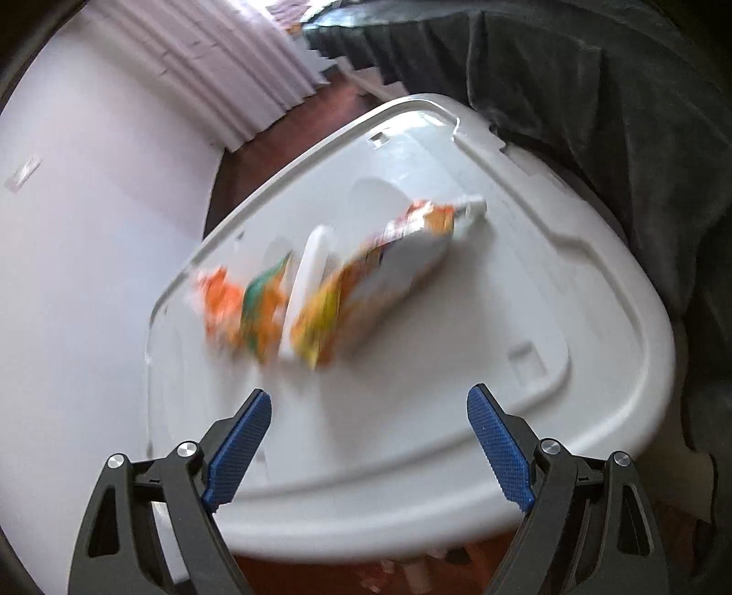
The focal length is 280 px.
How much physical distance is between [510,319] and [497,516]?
0.385 ft

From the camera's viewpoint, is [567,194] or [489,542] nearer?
[489,542]

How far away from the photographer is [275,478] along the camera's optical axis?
194mm

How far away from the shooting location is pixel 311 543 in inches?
6.11

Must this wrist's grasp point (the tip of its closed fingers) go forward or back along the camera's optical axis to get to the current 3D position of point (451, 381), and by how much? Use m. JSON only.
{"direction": "forward", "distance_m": 0.033}

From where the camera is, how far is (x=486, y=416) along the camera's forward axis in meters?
0.09

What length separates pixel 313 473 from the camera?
0.18 meters

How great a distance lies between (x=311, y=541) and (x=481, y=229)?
261 mm

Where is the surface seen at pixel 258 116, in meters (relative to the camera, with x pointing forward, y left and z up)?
(1.368, 0.718, 1.301)

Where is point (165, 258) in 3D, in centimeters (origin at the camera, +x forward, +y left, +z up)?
(81.5, 74.9, 21.9)

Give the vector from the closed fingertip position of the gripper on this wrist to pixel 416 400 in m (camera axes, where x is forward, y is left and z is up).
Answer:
(0.039, -0.028, -0.015)

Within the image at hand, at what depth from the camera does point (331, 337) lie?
0.537 feet

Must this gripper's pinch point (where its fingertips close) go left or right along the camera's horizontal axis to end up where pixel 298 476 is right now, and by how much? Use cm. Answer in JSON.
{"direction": "left", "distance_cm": 5.5}

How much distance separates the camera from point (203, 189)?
1.19 metres

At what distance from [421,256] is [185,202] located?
1.32 m

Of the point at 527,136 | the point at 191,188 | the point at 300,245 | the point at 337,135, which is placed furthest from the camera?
the point at 191,188

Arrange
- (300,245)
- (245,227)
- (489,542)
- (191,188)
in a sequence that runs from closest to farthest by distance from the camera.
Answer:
(489,542) → (300,245) → (245,227) → (191,188)

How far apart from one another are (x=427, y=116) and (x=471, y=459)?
334mm

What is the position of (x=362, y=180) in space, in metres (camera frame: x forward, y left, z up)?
(0.265, 0.008, 0.142)

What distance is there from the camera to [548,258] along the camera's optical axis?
156mm

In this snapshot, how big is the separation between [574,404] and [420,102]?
34.7 cm

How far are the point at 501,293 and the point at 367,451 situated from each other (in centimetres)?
13.4

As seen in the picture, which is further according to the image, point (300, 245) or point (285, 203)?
point (285, 203)

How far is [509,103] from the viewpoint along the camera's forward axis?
0.17 m

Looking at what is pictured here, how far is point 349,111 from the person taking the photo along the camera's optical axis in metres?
1.07

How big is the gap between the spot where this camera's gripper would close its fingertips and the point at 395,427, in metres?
0.05

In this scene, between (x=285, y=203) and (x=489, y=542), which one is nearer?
(x=489, y=542)
